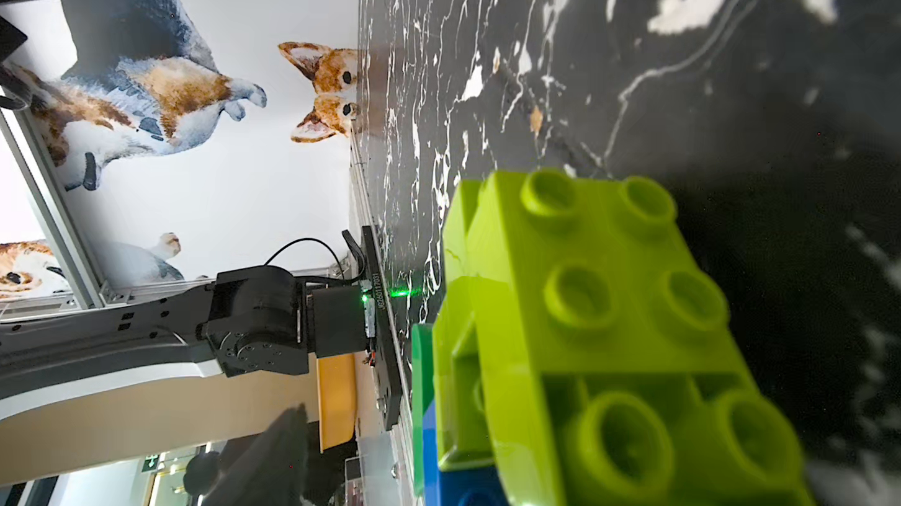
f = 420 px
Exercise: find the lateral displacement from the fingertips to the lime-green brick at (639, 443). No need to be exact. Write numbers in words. Two centimetres right.
